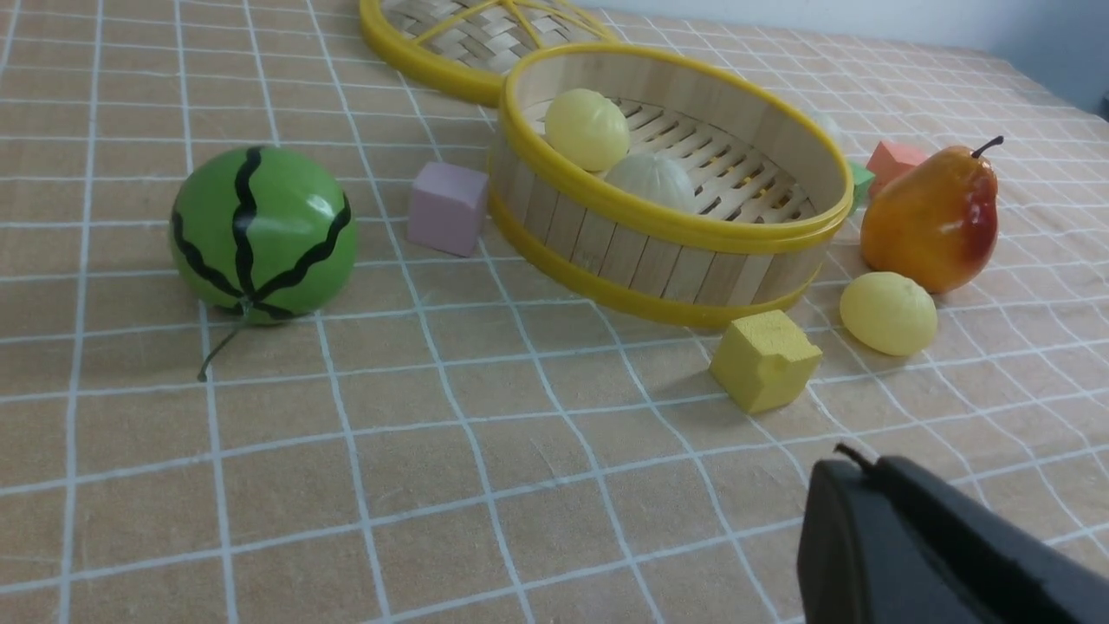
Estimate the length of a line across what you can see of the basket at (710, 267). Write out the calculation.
Real size ≈ 19.6 cm
Opposite edges: (497, 132), (829, 243)
Size in the image = √((829 - 497)² + (243 - 132)²) = 350 px
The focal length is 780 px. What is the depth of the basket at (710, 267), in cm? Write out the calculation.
Depth = focal length · real size / size in the image = 780 · 19.6 / 350 = 43.7 cm
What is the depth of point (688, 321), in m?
0.432
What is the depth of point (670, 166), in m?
0.435
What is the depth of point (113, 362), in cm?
32.2
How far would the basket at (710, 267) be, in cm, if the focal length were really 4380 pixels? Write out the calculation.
Depth = focal length · real size / size in the image = 4380 · 19.6 / 350 = 245.3 cm
